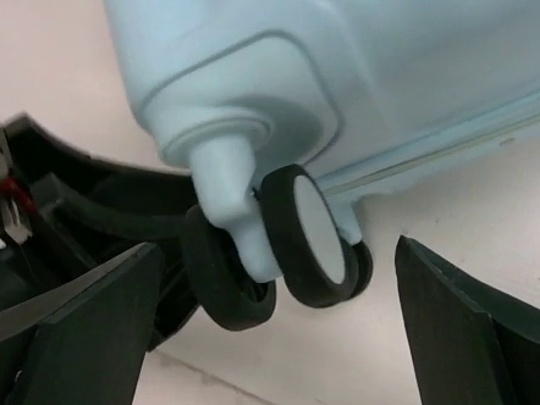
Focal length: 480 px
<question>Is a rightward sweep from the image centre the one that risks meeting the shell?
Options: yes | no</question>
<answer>yes</answer>
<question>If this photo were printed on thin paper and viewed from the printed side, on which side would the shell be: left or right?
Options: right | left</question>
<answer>right</answer>
